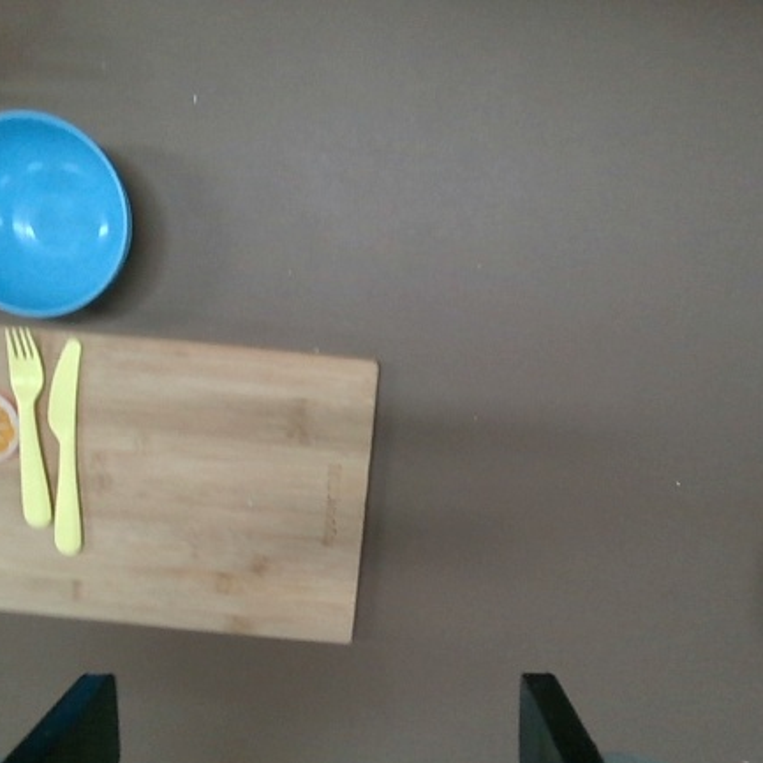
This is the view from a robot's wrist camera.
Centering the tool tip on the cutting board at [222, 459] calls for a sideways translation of 10.1 centimetres to the left.
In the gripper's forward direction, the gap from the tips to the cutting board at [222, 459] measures 37.9 centimetres.
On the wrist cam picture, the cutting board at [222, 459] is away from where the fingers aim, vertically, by 0.7 centimetres up.
